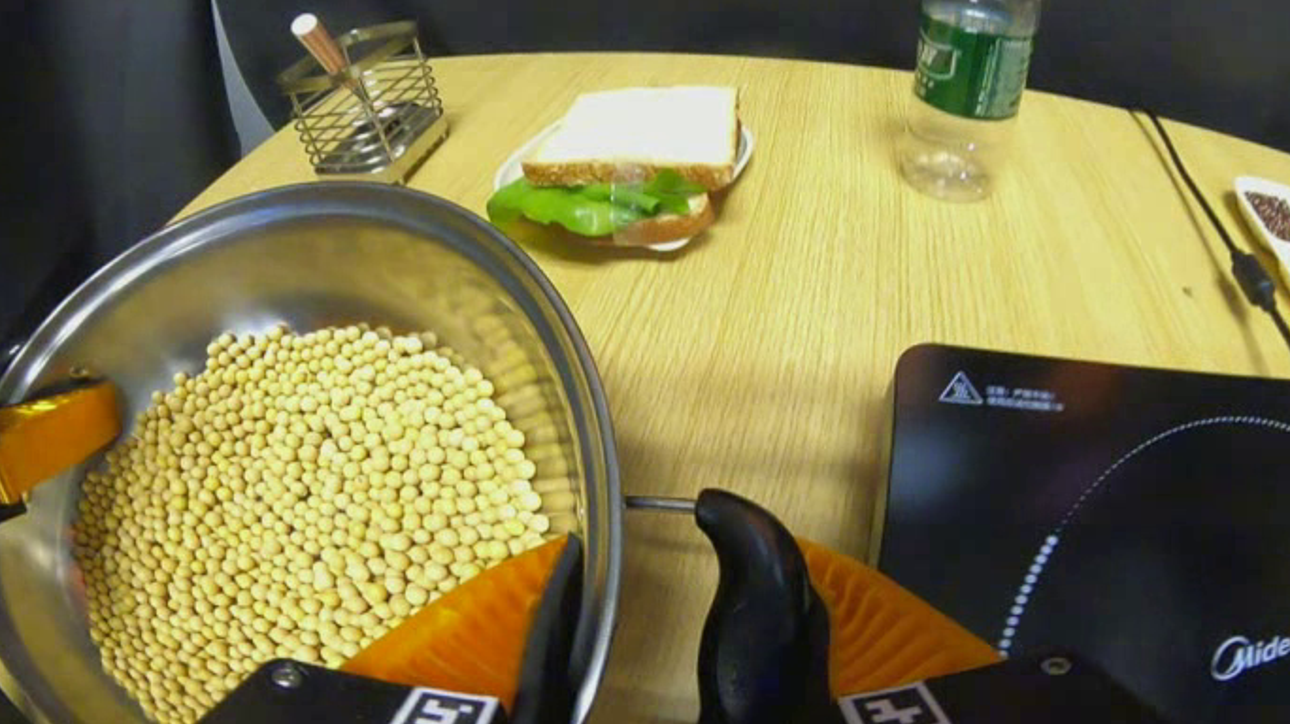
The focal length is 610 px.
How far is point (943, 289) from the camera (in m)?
0.274
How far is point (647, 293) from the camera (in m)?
0.295
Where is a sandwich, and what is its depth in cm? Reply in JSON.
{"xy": [628, 170], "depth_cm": 29.0}
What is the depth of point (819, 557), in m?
0.121
